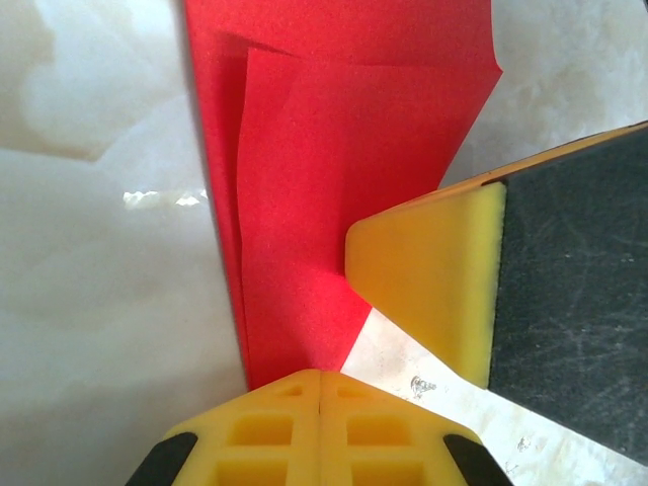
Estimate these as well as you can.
<question>Can you estimate how far the point at (615, 116) is from the point at (57, 135) (millimeters)? Number only.</question>
<answer>215</answer>
<question>Depth of the point at (345, 313) from the viewer (millimeters)? Number only.</question>
<answer>99</answer>
<question>Quick one: the point at (57, 135) nearer the lens than the point at (615, 116)?</question>
<answer>yes</answer>
